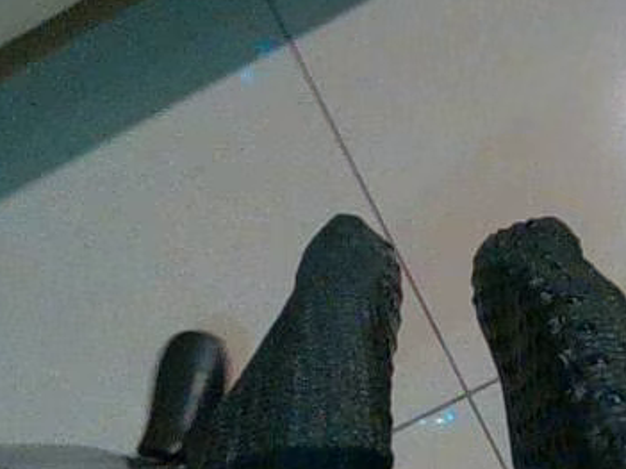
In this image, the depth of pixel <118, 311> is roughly 0.730m.
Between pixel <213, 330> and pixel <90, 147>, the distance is 0.235m.
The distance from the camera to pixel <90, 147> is 0.767m.
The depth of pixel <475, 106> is 0.677m.
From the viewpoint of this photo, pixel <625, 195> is 0.638m away.
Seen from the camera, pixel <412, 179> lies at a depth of 0.681m.
